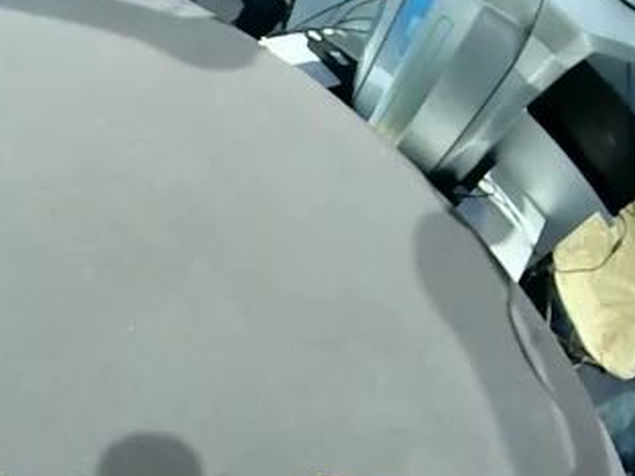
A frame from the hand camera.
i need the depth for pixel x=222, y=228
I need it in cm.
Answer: I'd say 36.0 centimeters.
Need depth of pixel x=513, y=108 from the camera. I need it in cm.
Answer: Maybe 75.9 centimeters.
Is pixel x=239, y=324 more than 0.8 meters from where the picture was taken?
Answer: No
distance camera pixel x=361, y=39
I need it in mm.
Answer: Its depth is about 1200 millimeters.
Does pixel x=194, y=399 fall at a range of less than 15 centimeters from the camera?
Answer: No
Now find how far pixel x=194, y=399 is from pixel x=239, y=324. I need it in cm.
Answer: Around 6.9 centimeters.
